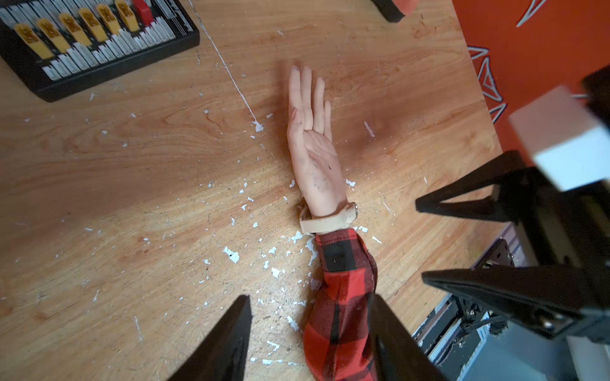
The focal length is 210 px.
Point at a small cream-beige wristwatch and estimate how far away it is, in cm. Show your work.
Pixel: (322, 225)
Endpoints: (299, 221), (357, 216)
Apparent span = √((357 - 299)² + (221 - 216)²) = 58 px
Physical span ≈ 6.7 cm
Distance from the camera = focal length · physical span / apparent span = 210 · 6.7 / 58 = 24.3 cm
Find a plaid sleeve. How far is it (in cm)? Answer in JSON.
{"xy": [335, 334], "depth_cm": 22.0}
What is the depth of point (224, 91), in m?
0.244
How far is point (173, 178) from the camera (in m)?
0.213
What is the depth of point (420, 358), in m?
0.061
